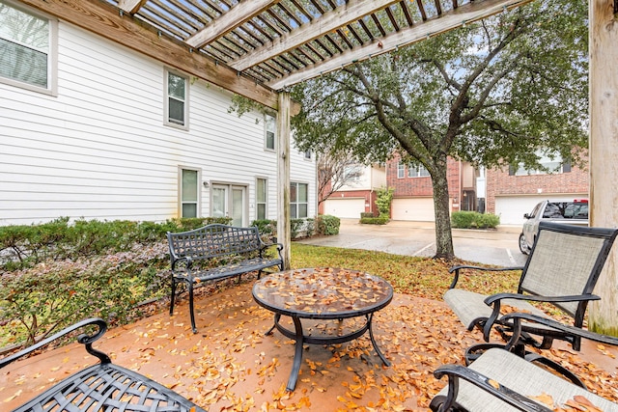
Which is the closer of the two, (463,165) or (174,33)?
(174,33)

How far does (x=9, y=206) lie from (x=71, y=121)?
189 centimetres

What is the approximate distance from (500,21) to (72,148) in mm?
8851

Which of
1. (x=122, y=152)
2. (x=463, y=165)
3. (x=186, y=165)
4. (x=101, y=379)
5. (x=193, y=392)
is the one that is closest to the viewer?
(x=101, y=379)

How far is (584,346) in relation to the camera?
257cm

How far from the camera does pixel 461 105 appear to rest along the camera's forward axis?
20.1 ft

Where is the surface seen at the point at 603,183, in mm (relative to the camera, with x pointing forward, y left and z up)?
(2539, -2825, 213)

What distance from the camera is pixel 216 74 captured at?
373 centimetres

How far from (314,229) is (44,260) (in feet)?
31.6

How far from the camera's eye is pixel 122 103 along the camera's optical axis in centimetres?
593

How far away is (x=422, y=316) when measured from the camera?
129 inches

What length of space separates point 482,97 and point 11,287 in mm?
8060

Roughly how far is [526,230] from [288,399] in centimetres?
839

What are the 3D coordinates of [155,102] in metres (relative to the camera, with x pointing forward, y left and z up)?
(6.50, 3.77, 2.54)

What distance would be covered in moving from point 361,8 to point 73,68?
5779mm

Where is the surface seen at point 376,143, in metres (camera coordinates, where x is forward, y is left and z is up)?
(7.47, -1.90, 1.77)

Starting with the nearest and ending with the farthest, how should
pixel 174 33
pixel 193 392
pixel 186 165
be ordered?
pixel 193 392 → pixel 174 33 → pixel 186 165

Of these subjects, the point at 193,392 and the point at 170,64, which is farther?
the point at 170,64

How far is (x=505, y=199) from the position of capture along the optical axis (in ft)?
54.0

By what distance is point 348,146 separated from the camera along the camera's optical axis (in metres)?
7.48

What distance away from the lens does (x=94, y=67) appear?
18.1 ft

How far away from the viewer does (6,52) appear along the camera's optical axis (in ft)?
14.8

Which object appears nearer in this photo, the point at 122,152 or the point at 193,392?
the point at 193,392
